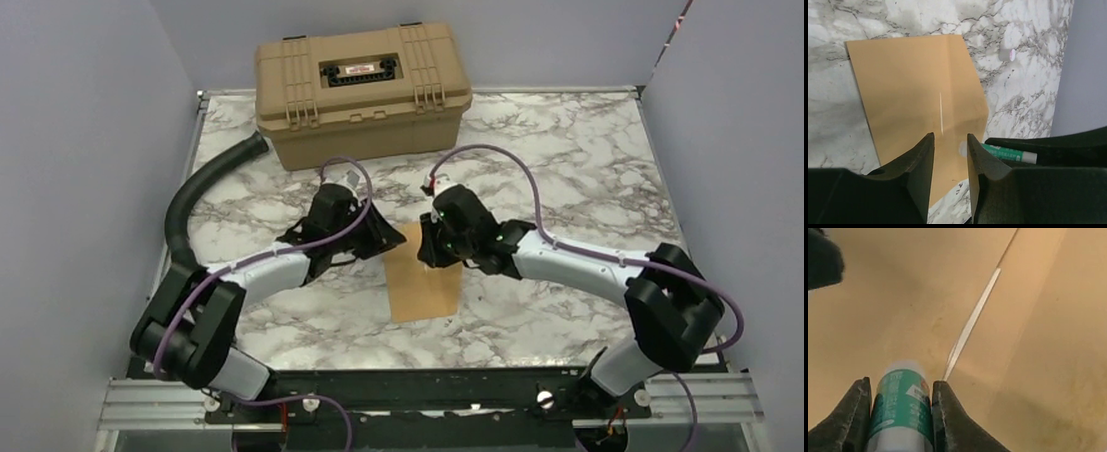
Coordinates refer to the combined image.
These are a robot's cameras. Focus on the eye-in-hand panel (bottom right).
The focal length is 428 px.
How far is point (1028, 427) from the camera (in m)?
0.21
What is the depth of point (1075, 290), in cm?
19.7
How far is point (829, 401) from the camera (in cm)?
23.5
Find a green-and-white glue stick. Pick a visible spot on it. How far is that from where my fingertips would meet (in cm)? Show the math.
Where the fingertips would meet: pixel (907, 391), depth ≈ 14.9 cm
Green-and-white glue stick: pixel (899, 425), depth ≈ 11.2 cm
Ahead = object depth - fingertip depth = 11.2 - 14.9 = -3.7 cm
Right of the fingertips ≈ -0.1 cm
Down from the fingertips ≈ 0.4 cm
Straight-line distance = √(ahead² + right² + down²) = √((-3.7)² + (-0.1)² + 0.4²) = 3.7 cm
